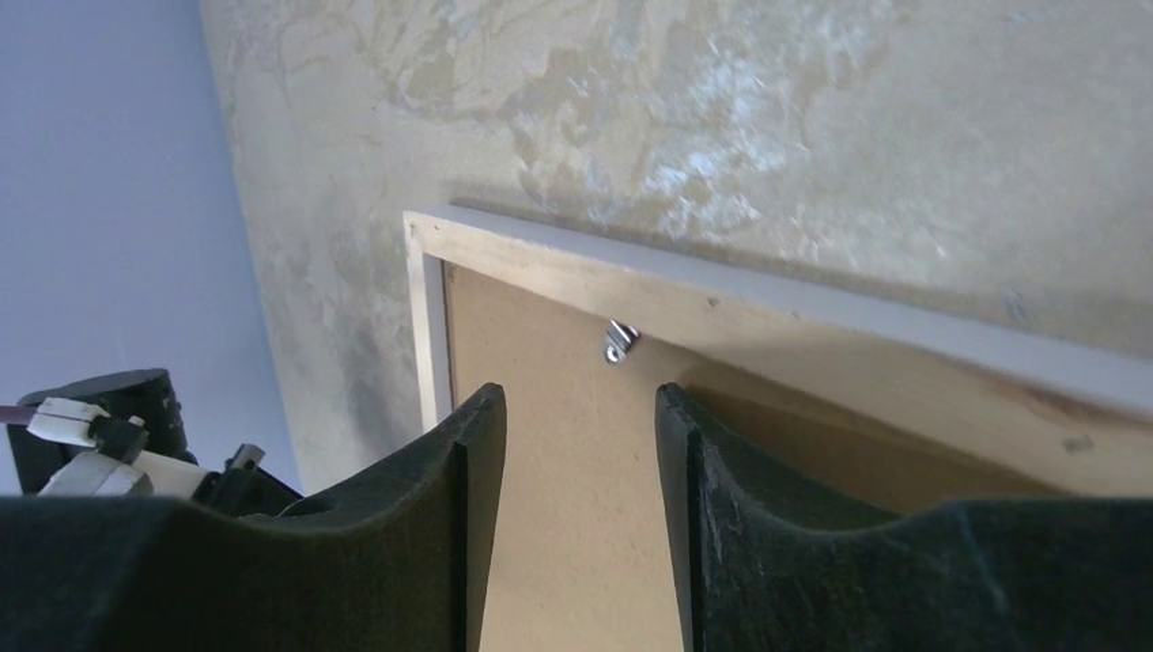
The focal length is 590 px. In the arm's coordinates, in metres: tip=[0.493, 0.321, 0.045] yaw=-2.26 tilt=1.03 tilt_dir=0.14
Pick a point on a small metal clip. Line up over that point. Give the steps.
Small metal clip: at (613, 347)
Going straight down, the gripper lands at: (637, 379)
Offset right in the image ~ -0.009 m
Offset up in the image ~ 0.007 m
Image right, in the arm's axes = (cos(yaw), sin(yaw)) = (cos(-2.26), sin(-2.26)) = (-0.636, -0.772)
Image up, in the arm's axes = (-sin(yaw), cos(yaw)) = (0.772, -0.636)
Move = offset right * image right + offset up * image up = -0.009 * (-0.636, -0.772) + 0.007 * (0.772, -0.636) = (0.011, 0.002) m
Target = tip + move = (0.493, 0.321) + (0.011, 0.002) = (0.504, 0.323) m
Distance to move = sqrt(0.011**2 + 0.002**2) = 0.011 m
Lined up to begin with (within 0.02 m)? 0.011 < 0.02, so yes
